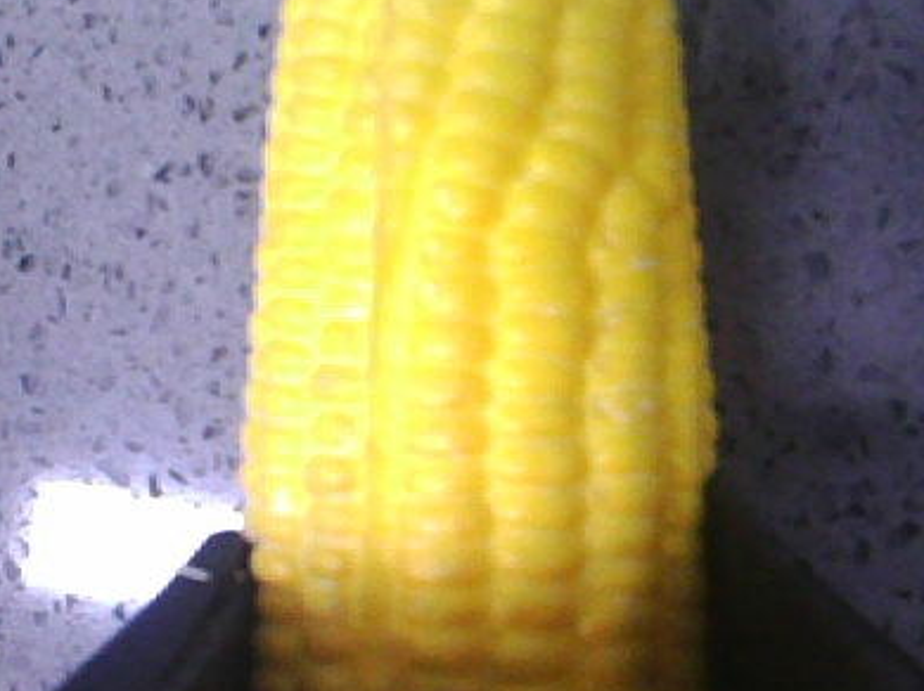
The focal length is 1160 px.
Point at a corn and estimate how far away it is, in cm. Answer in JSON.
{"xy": [479, 429], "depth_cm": 9.9}
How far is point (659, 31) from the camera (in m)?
0.11
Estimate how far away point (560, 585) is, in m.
0.10
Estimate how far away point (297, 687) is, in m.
0.10
